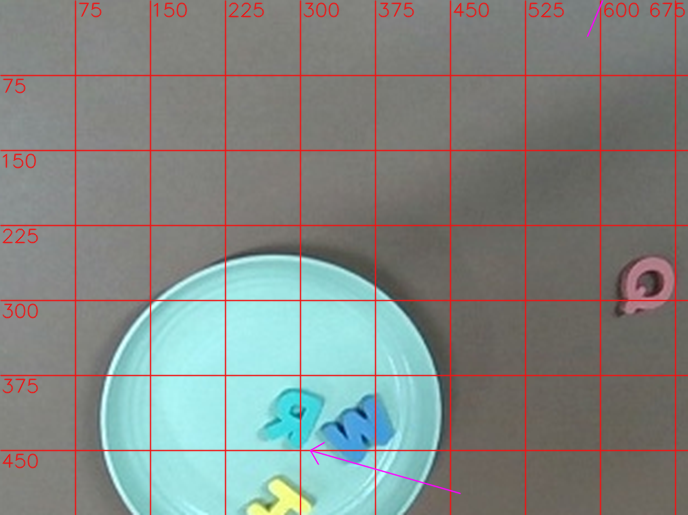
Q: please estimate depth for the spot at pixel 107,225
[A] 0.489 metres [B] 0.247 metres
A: [A] 0.489 metres
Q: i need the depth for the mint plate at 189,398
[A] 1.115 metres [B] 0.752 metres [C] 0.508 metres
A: [C] 0.508 metres
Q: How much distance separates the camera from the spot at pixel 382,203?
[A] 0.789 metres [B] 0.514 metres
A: [B] 0.514 metres
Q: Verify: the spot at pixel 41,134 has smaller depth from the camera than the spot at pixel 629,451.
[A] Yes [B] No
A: [A] Yes
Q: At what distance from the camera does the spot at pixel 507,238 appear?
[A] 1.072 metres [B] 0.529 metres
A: [B] 0.529 metres
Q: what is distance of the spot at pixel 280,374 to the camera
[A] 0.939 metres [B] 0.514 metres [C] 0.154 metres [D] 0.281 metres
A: [B] 0.514 metres
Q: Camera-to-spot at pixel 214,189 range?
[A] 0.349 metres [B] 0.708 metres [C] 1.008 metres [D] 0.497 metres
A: [D] 0.497 metres
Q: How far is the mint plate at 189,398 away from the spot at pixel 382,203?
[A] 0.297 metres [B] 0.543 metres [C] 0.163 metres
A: [C] 0.163 metres
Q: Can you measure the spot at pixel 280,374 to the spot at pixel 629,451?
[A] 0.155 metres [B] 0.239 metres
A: [B] 0.239 metres
